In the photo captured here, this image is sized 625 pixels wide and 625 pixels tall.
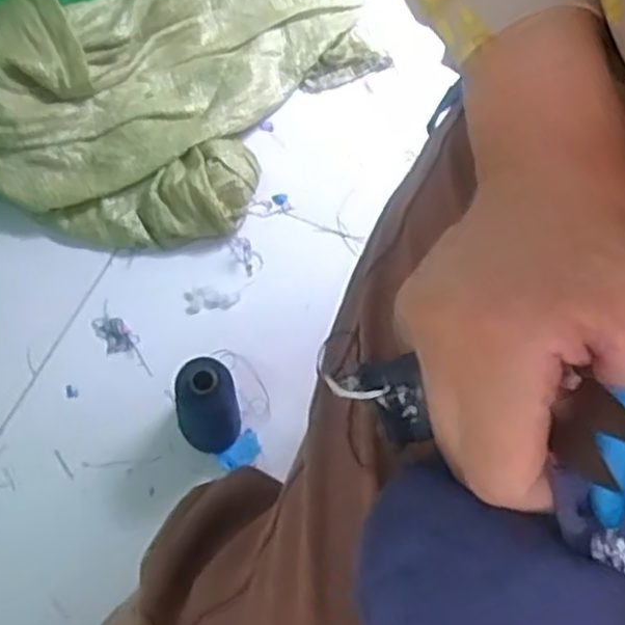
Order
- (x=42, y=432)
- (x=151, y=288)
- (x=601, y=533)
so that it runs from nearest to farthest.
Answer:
(x=601, y=533)
(x=42, y=432)
(x=151, y=288)

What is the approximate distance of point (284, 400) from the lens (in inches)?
30.10

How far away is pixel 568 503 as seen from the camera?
8.39 inches

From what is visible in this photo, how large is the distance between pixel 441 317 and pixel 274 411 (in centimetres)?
55.0

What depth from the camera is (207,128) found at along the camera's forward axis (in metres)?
0.857

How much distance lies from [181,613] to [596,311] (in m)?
0.198

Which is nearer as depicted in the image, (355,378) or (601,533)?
(601,533)

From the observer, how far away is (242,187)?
0.841 m

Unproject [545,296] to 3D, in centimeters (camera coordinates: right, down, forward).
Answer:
(6.4, -0.5, 20.7)

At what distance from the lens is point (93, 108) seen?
854 mm

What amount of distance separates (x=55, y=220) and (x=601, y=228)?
0.715 meters

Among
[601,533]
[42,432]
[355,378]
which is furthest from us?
[42,432]

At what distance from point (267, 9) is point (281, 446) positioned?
592mm

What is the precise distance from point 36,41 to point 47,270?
27.2 centimetres

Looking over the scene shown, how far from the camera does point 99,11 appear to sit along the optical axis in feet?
2.985

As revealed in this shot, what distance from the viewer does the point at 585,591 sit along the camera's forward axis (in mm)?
208

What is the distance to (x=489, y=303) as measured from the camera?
0.688ft

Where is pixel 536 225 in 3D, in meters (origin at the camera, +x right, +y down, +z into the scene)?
(0.067, -0.027, 0.223)

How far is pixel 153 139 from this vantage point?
2.775 ft

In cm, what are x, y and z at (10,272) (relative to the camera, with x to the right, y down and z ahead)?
(-33.1, -4.6, 82.2)

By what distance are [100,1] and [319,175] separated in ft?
1.188

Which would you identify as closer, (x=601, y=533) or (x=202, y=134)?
(x=601, y=533)
